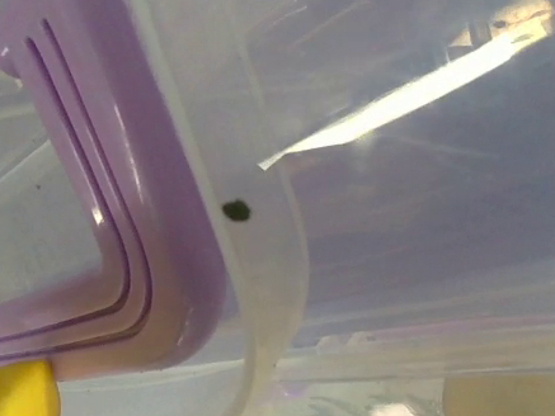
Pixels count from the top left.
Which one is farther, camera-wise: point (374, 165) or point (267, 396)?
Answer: point (267, 396)
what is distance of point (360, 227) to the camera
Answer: The depth is 7.5 inches.
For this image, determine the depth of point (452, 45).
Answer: 6.2 inches from the camera.
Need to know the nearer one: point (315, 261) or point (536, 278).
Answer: Closer: point (536, 278)
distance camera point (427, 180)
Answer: I'd estimate 6.9 inches.
